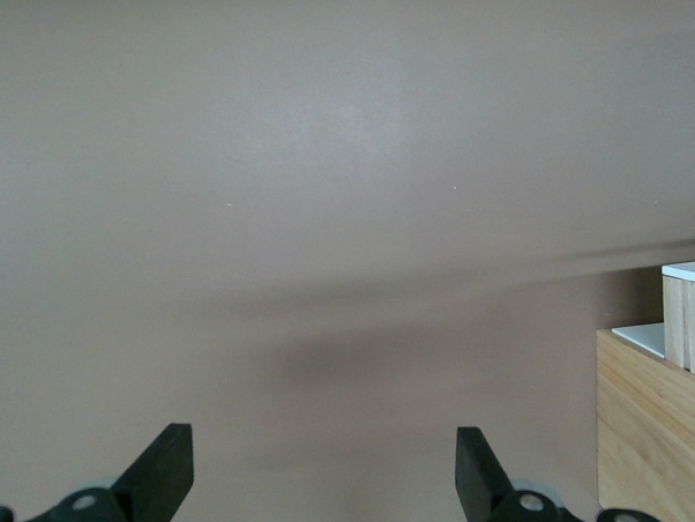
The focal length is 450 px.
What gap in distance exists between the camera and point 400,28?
1.706 ft

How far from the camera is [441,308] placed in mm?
572

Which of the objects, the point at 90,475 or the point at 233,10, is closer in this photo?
the point at 233,10

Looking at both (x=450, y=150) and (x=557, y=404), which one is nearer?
(x=450, y=150)

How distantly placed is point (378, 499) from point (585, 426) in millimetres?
302

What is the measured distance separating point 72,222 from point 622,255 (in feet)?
2.273

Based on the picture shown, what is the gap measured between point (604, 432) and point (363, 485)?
0.331 metres

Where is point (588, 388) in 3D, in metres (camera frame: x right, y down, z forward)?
(0.324, 0.172, 0.591)

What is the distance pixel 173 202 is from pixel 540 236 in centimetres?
45.8

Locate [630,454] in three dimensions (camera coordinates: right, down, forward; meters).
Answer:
(0.341, 0.233, 0.526)

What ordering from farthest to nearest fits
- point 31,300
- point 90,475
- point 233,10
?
point 90,475 → point 31,300 → point 233,10

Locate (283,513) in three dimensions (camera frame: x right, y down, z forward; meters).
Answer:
(-0.089, 0.349, 0.612)

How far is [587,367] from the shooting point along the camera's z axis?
0.587 meters

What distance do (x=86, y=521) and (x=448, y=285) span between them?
1.661 feet

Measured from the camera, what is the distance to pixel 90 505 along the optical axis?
0.104m

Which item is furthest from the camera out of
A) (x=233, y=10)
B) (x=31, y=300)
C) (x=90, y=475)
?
(x=90, y=475)

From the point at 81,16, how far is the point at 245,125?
0.720ft

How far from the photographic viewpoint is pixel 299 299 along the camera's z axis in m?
0.568

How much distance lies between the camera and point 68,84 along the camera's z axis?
52.8 cm

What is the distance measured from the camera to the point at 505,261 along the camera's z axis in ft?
1.849

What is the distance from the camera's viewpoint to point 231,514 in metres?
0.612

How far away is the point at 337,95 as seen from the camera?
0.531 m

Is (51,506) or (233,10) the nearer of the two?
(233,10)
